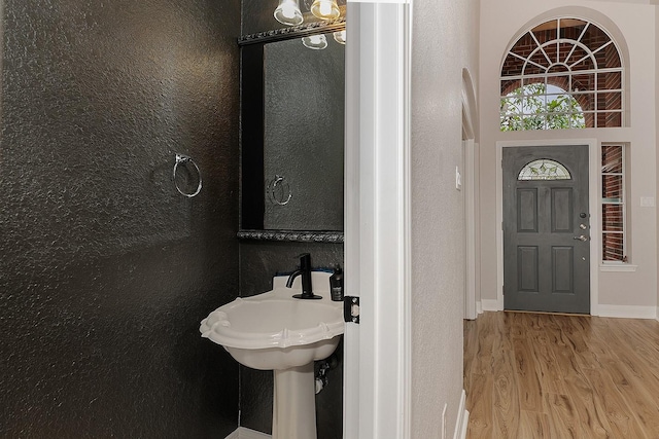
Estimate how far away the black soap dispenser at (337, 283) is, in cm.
176.0
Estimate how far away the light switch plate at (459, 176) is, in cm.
195.3
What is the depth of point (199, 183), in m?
1.750
